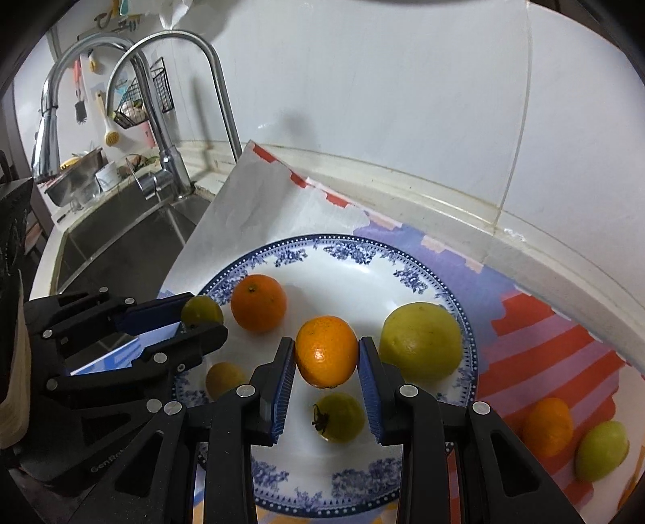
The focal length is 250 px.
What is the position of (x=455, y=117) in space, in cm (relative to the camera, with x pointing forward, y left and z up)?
(14.3, -10.0, 12.4)

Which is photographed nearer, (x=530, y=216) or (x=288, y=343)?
(x=288, y=343)

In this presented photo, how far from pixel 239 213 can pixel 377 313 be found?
0.521ft

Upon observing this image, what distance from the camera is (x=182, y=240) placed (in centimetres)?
31.5

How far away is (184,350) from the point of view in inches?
4.32

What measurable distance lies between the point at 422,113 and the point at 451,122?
0.03m

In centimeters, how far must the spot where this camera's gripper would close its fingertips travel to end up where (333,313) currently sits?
5.6

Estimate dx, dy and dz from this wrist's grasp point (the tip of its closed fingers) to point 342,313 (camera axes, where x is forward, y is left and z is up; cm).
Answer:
(5.4, -1.1, 1.0)

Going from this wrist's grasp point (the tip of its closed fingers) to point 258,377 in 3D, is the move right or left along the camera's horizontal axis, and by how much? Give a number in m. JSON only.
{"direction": "left", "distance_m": 0.027}

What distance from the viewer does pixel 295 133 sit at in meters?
0.27

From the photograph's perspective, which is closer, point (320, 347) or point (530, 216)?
point (320, 347)

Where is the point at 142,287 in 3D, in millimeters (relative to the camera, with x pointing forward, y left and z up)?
(264, 242, -13)

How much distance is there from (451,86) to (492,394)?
223 millimetres

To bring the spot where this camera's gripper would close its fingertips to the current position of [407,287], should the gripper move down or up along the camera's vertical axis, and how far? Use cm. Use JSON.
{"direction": "up", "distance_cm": 2.9}

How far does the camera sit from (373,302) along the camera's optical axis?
7.29 inches

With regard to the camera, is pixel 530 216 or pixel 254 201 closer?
pixel 530 216

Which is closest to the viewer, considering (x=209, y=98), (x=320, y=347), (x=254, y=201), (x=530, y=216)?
(x=320, y=347)

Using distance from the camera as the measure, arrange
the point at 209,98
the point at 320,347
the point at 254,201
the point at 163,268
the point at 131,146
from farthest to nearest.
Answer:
1. the point at 131,146
2. the point at 209,98
3. the point at 163,268
4. the point at 254,201
5. the point at 320,347

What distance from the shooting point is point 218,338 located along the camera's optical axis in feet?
0.44

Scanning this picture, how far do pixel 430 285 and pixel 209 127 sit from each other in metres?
0.47

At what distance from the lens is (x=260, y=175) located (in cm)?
22.1

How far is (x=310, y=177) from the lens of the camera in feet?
0.90

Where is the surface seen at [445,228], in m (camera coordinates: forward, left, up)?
(0.203, -0.108, 0.044)

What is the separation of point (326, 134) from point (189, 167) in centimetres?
41.4

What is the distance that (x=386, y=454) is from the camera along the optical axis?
4.33 inches

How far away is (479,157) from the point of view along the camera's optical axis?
15.2 centimetres

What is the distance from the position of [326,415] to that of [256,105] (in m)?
0.35
